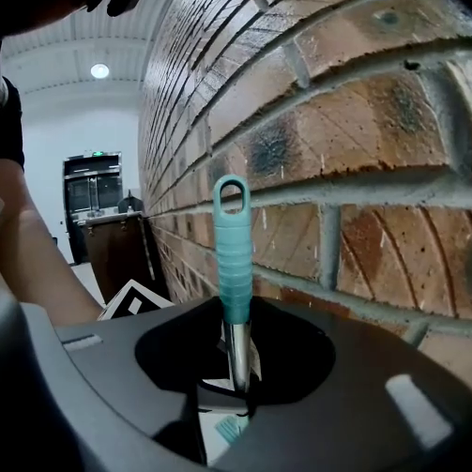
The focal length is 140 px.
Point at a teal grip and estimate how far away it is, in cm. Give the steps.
Position in the image: (231, 227)
Edges: (216, 250), (252, 248)
Size in the image = √((252 − 216)² + (250 − 248)²) = 36 px
Actual size ≈ 2.4 cm
Distance from the camera = focal length × actual size ÷ size in the image = 140 × 2.4 ÷ 36 = 9.3 cm
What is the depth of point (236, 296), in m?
0.093
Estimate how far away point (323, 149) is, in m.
0.062
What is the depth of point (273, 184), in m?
0.093
